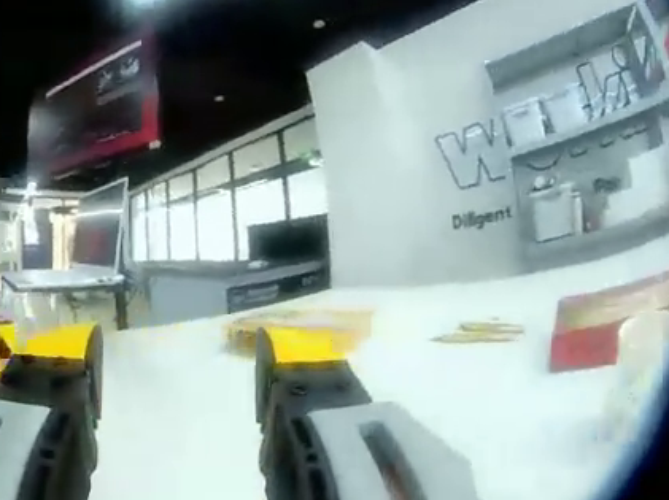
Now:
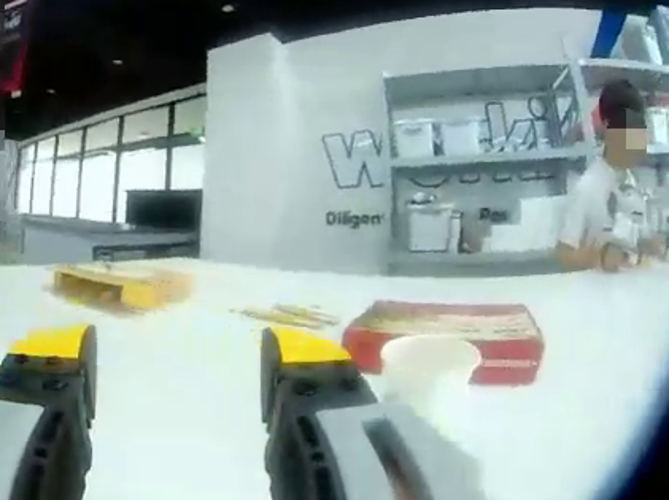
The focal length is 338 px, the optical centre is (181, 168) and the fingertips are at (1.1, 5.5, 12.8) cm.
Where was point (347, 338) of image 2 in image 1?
[558, 342]
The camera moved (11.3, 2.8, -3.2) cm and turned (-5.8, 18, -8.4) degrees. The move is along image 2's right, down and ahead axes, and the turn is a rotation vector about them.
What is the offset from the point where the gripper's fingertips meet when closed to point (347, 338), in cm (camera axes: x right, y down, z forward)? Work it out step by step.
Same point in image 1: (558, 342)
Lens distortion: too large to triangulate
Estimated depth ≈ 29.6 cm
Right of the camera ≈ 17.6 cm
Down from the camera ≈ 18.2 cm
From the fingertips = (right, down, depth) - fingertips = (17.6, 18.2, 29.6) - (1.1, 5.5, 12.8) = (16.5, 12.7, 16.8) cm
Is that point where the fingertips would close? no
